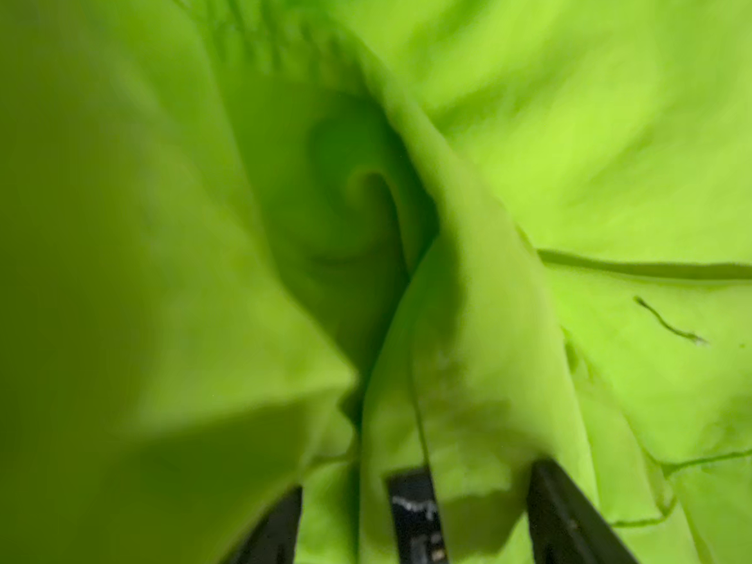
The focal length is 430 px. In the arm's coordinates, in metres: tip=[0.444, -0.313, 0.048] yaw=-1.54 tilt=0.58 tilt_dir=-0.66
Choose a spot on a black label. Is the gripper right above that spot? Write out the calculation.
Black label: at (416, 544)
Spot straight below the gripper: (418, 483)
Gap right in the image ≈ -0.002 m
Gap up in the image ≈ -0.010 m
Image right, in the arm's axes = (cos(yaw), sin(yaw)) = (cos(-1.54), sin(-1.54)) = (0.031, -1.000)
Image up, in the arm's axes = (-sin(yaw), cos(yaw)) = (1.000, 0.031)
Move = gap right × image right + gap up × image up = -0.002 × (0.031, -1.000) + (-0.010) × (1.000, 0.031) = (-0.010, 0.002) m
Goal = tip + move = (0.444, -0.313) + (-0.010, 0.002) = (0.434, -0.311) m
Distance to move = √((-0.010)² + 0.002²) = 0.010 m
Lined up (within 0.02 m)? 0.010 < 0.02, so yes
